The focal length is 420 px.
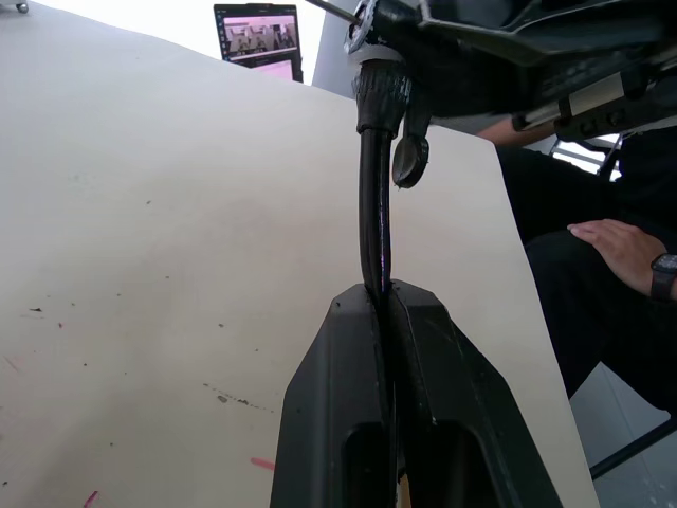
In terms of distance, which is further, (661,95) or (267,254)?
(267,254)

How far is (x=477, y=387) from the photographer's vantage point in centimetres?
6.4

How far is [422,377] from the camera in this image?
0.208 feet

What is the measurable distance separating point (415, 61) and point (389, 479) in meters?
0.084

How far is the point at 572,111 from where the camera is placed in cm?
13.4

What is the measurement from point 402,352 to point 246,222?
214 mm

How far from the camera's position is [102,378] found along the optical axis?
0.162 metres

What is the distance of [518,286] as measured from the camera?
0.975ft

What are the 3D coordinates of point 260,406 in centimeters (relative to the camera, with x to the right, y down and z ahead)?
(-3.3, 6.4, 17.2)

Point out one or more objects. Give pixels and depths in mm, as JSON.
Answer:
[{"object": "hose", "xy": [373, 228], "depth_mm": 96}]

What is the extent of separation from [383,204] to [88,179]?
9.32 inches

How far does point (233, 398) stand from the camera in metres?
0.172

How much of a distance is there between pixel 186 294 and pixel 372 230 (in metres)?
0.144

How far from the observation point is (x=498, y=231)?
0.354 m

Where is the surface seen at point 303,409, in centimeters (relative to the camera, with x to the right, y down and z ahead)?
(-0.6, 2.4, 6.5)

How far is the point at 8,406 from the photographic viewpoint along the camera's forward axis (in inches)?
5.73

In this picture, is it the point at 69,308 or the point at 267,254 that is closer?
the point at 69,308

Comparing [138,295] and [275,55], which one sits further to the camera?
[275,55]
